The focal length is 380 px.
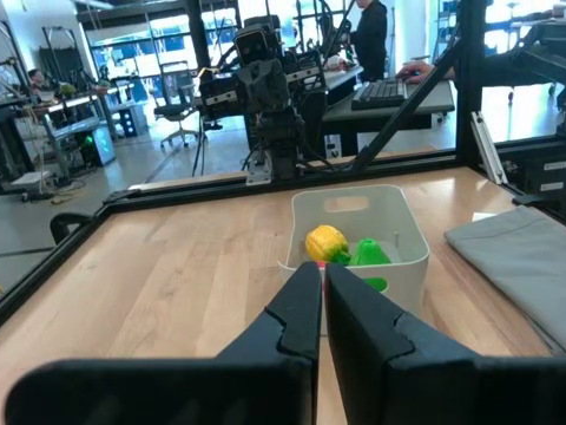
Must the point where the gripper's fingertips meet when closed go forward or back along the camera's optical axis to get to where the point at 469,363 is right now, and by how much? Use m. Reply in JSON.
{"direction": "back", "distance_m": 0.072}

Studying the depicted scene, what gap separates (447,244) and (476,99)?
0.359 m

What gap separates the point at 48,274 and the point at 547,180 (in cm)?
91.0

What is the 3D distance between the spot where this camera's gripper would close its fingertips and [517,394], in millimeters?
74

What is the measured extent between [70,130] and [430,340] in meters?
4.453

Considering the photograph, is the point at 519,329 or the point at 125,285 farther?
the point at 125,285

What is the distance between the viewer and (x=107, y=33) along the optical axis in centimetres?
433.3

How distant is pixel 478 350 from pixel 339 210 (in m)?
0.238

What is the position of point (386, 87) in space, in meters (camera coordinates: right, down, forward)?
(0.327, -0.394, 1.205)

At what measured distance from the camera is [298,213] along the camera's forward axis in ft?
1.638

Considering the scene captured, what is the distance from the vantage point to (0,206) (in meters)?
3.685

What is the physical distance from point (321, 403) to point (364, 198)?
0.952 ft

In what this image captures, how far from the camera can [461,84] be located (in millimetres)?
696

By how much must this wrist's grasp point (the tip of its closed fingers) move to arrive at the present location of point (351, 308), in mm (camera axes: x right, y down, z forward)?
(2, -1, -32)

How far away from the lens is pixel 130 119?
456.2 centimetres

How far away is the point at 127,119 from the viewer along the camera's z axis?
455.7cm

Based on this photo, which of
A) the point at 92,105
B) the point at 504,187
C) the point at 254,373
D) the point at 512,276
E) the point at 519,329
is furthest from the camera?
the point at 92,105

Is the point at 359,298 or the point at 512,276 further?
the point at 512,276

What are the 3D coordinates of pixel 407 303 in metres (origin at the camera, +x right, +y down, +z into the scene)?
(0.113, 0.083, 0.343)

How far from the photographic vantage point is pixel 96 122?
4.129m

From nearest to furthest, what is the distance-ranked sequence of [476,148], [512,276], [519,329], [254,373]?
1. [254,373]
2. [519,329]
3. [512,276]
4. [476,148]

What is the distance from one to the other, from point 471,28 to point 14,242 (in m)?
3.230

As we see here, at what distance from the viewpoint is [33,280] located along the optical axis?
1.749 feet

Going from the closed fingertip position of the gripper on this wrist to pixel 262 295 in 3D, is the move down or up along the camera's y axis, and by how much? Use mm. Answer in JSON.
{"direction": "down", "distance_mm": 77}

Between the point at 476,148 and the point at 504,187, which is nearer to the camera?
the point at 504,187

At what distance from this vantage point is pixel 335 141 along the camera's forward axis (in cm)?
117.2

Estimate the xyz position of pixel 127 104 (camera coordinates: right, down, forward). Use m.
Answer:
(-1.780, -1.239, 4.408)
